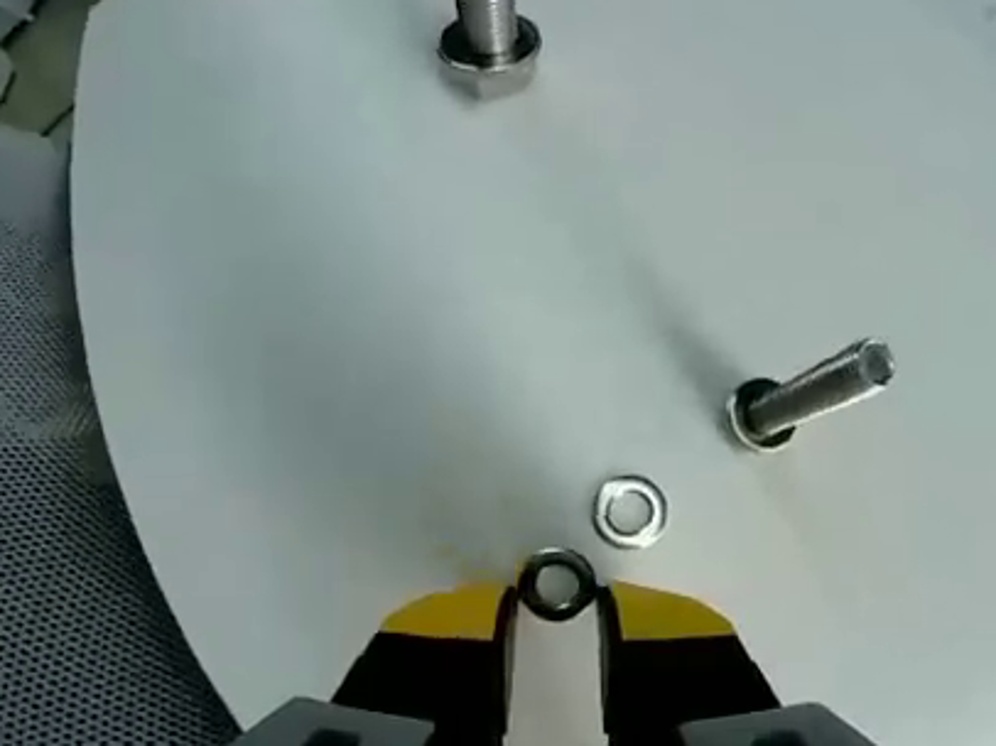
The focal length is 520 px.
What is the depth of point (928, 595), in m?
0.117
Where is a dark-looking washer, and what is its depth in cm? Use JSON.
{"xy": [555, 585], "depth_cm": 12.4}
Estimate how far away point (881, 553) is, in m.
0.122
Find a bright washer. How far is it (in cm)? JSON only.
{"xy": [631, 509], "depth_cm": 12.9}
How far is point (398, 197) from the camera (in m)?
0.157
